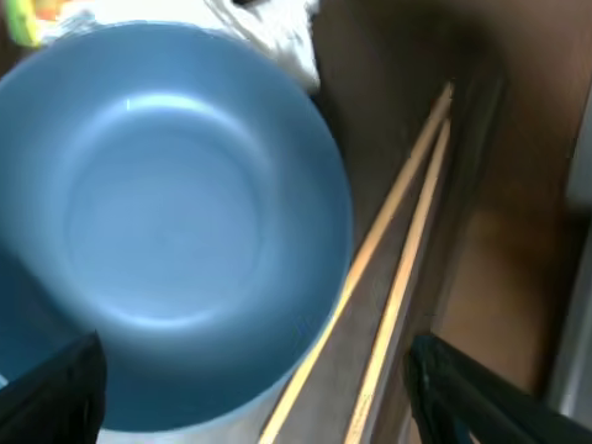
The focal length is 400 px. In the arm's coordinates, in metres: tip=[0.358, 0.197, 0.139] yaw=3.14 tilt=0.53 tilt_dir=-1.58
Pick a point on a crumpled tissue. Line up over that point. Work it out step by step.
Crumpled tissue: at (283, 45)
Spot straight below the gripper: (249, 307)
Error right in the picture ≈ 0.018 m
Error up in the picture ≈ 0.145 m
Picture right, in the arm's axes = (cos(yaw), sin(yaw)) = (cos(3.14), sin(3.14)) = (-1.000, 0.002)
Picture up, in the arm's axes = (-sin(yaw), cos(yaw)) = (-0.002, -1.000)
Move = error right * picture right + error up * picture up = 0.018 * (-1.000, 0.002) + 0.145 * (-0.002, -1.000) = (-0.018, -0.145) m
New position = tip + move = (0.358, 0.197) + (-0.018, -0.145) = (0.340, 0.052) m
Length of the move = sqrt((-0.018)^2 + (-0.145)^2) = 0.146 m
Already lined up (within 0.02 m)? 0.146 >= 0.02, so no
